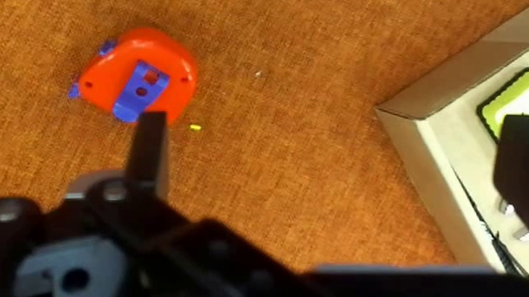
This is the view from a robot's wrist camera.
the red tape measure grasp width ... 5.6 centimeters
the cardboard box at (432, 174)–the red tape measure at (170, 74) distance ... 16.9 centimeters
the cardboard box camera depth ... 36.3 centimeters
